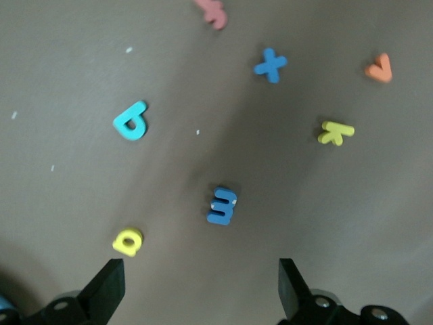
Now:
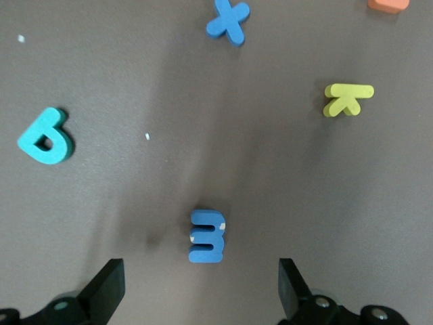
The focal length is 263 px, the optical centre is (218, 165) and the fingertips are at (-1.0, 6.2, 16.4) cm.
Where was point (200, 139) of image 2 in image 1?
[232, 140]
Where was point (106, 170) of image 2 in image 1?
[166, 148]
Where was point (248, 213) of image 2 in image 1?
[252, 196]
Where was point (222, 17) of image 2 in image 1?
[267, 63]
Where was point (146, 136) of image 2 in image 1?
[197, 131]
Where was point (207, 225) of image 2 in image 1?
[224, 199]
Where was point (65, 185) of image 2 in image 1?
[138, 154]
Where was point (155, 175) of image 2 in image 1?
[197, 158]
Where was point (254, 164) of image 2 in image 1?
[263, 164]
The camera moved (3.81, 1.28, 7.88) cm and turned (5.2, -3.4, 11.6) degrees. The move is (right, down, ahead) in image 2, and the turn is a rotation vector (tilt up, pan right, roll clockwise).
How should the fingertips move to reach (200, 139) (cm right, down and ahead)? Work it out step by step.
In image 1: (232, 140)
Lens distortion: small
Without the rotation = (232, 140) rotated by (-5.2, 3.4, -11.6) degrees = (245, 160)
Parallax in x = 245 − 200 = 45 px
Pixels from centre = 245 − 218 = 27 px
Depth = (focal length × move right − pixels from centre × move ahead) / parallax = (263 × 3.81 − 27 × 7.88) / 45 = (1002.03 − 212.76) / 45 = 789.27 / 45 = 17.5 cm
Right of the camera = (x − centre x) × depth / focal length = (200 − 218) × 17.5 / 263 = -1.2 cm
Down from the camera = (y − centre y) × depth / focal length = (139 − 165) × 17.5 / 263 = -1.7 cm
From the fingertips = (right, down, depth) − fingertips = (-1.2, -1.7, 17.5) − (-1.0, 6.2, 16.4) = (-0.2, -7.9, 1.1) cm
Between the fingers? no
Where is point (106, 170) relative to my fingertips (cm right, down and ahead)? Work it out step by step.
In image 1: (166, 148)
Lens distortion: small
Without the rotation = (166, 148) rotated by (-5.2, 3.4, -11.6) degrees = (182, 181)
Parallax in x = 182 − 106 = 76 px
Pixels from centre = 182 − 218 = -36 px
Depth = (focal length × move right − pixels from centre × move ahead) / parallax = (263 × 3.81 − (-36) × 7.88) / 76 = (1002.03 − (-283.68)) / 76 = 1285.71 / 76 = 16.9 cm
Right of the camera = (x − centre x) × depth / focal length = (106 − 218) × 16.9 / 263 = -7.2 cm
Down from the camera = (y − centre y) × depth / focal length = (170 − 165) × 16.9 / 263 = 0.3 cm
From the fingertips = (right, down, depth) − fingertips = (-7.2, 0.3, 16.9) − (-1.0, 6.2, 16.4) = (-6.2, -5.9, 0.5) cm
Between the fingers? no
